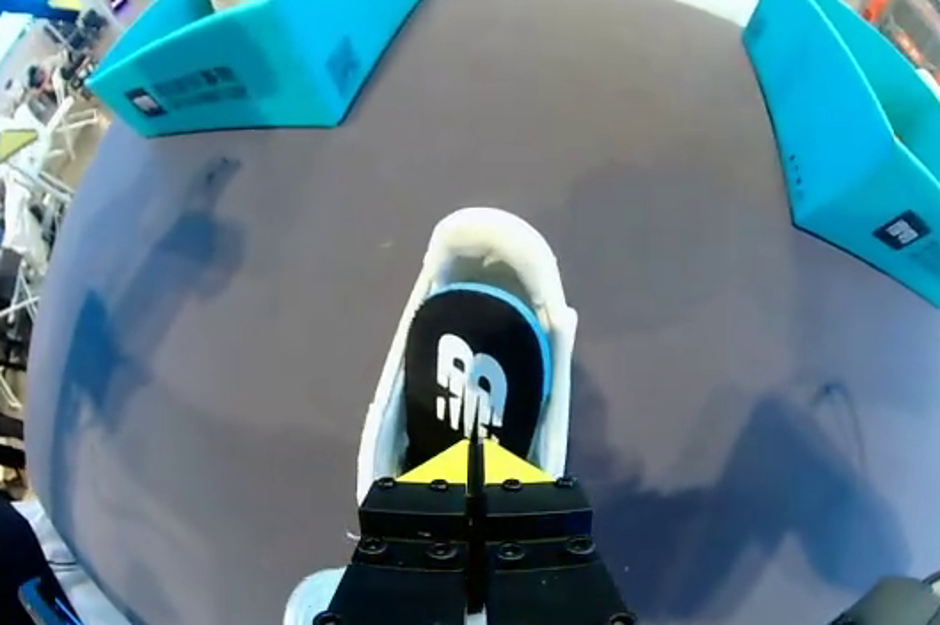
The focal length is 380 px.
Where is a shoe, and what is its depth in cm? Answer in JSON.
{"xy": [478, 361], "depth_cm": 12.8}
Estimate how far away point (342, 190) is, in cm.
26.6
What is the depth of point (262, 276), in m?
0.254
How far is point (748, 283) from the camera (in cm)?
22.9
